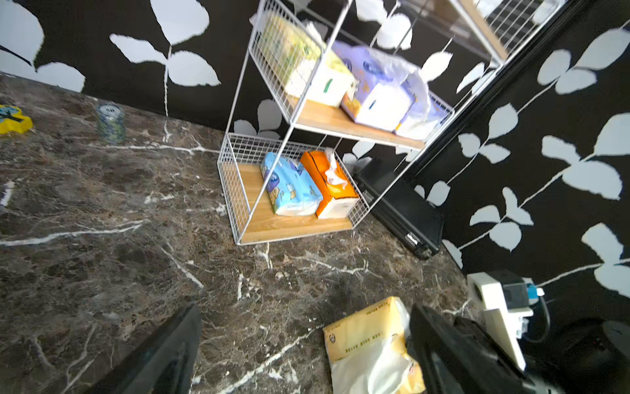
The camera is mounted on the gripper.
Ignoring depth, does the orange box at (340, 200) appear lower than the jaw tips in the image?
No

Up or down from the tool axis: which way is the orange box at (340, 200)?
down

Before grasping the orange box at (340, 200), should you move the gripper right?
Yes

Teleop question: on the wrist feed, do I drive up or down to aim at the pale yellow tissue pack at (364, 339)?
down

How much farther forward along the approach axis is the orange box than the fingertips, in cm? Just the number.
36.6

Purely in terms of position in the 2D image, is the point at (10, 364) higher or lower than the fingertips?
Lower

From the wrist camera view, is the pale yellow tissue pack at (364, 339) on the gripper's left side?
No

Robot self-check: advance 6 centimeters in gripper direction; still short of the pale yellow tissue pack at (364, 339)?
Yes

